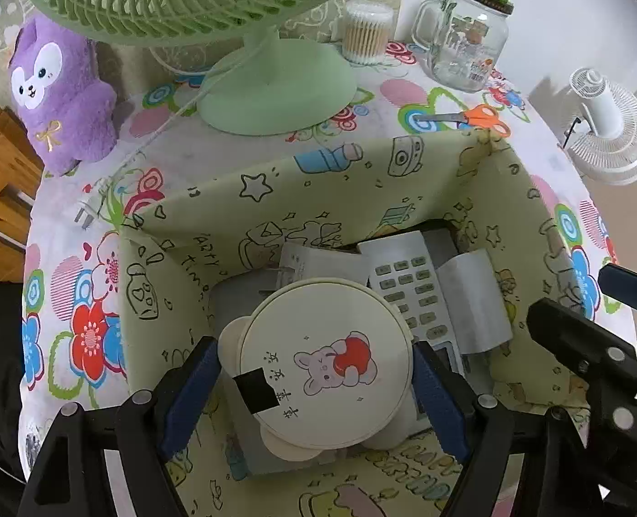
front-most of the spot at 405,225, the spot at 147,396: the spot at 147,396
which farther the spot at 112,73 or the spot at 390,271: the spot at 112,73
the spot at 499,201 depth: 13cm
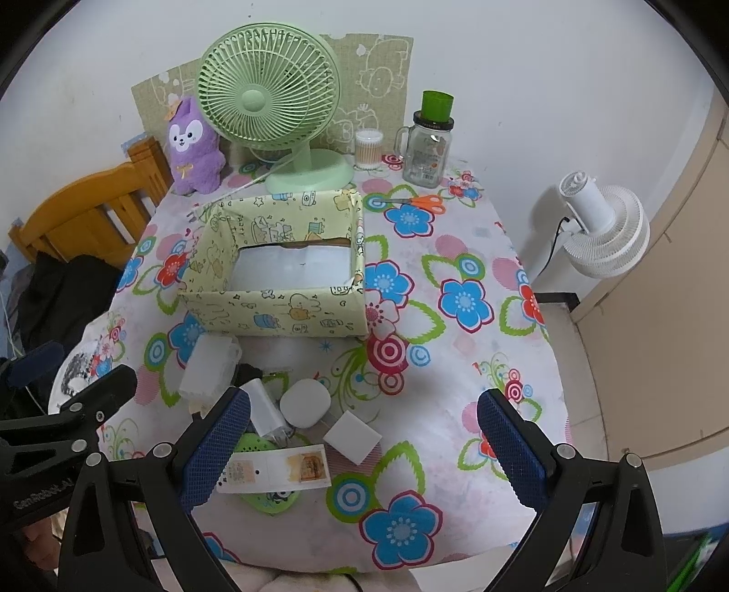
front-most of the spot at 413,528, the spot at 477,451: the spot at 413,528
which farther the spot at 346,97 or the spot at 549,333: the spot at 549,333
the spot at 339,214 depth: 35cm
